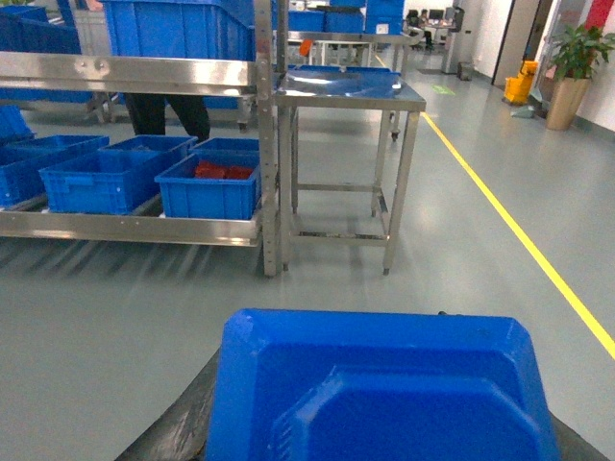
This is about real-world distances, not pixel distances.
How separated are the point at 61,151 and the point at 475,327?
2.162 m

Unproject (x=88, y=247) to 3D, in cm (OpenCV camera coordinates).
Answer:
(-115.2, 3.5, 196.6)

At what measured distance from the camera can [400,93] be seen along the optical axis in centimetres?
151.1

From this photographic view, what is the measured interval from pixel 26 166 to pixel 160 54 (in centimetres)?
86.6

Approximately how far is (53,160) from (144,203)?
54.8 centimetres

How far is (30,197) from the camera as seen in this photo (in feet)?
5.236

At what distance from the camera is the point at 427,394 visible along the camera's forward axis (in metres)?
0.061

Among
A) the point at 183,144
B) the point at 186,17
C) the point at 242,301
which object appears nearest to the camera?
the point at 186,17

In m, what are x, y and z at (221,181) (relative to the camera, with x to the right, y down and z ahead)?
(-0.341, -0.212, 1.406)

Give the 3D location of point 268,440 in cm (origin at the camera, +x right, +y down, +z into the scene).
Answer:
(-0.8, 3.3, 6.3)

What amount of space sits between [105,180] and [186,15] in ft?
2.221

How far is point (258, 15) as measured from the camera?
120.1 cm

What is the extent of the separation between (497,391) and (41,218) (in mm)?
1739

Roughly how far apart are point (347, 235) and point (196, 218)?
65.2cm

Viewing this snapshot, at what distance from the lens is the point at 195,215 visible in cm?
147.7

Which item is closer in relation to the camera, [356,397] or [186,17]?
[356,397]

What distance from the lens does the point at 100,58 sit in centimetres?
112.0

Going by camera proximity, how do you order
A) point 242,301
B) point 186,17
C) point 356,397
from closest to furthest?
1. point 356,397
2. point 186,17
3. point 242,301

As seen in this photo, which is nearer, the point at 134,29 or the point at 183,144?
the point at 134,29

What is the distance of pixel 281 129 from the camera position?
58.23 inches

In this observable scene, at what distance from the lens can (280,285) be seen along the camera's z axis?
68.44 inches

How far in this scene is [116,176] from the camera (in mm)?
1431

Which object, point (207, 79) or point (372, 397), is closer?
point (372, 397)
